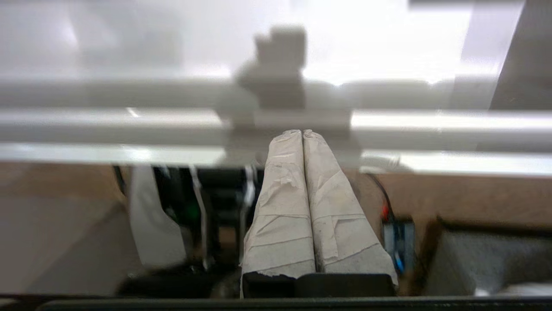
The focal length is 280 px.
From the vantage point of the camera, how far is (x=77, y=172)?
105.6 centimetres

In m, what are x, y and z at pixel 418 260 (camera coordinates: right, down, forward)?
(0.486, 0.351, 0.951)

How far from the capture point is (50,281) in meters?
0.793

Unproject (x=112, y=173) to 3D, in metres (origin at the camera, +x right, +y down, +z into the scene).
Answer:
(-0.612, 0.059, 1.027)

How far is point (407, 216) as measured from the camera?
91.8 centimetres

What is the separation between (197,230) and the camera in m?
0.784

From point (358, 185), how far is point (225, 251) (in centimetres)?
46.1

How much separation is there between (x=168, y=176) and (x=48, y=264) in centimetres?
47.7

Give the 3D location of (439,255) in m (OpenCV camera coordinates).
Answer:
(0.491, 0.295, 0.836)

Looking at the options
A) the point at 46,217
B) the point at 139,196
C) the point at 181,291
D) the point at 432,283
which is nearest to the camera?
the point at 181,291

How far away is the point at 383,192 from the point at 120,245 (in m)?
0.987

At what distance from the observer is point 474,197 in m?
0.863

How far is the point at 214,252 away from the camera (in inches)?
30.33

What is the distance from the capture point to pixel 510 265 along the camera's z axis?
71.1 centimetres

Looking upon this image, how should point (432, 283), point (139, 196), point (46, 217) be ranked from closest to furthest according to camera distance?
point (139, 196) → point (432, 283) → point (46, 217)

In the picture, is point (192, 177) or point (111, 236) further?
point (111, 236)

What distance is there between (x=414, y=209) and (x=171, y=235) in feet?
2.469

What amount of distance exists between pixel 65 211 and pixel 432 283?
1.303m

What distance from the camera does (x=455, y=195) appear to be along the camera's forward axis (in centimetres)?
86.8

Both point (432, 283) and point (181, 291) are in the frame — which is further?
point (432, 283)

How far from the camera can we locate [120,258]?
1.064 metres

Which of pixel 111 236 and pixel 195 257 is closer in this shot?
pixel 195 257

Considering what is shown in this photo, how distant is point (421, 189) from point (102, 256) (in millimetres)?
1111
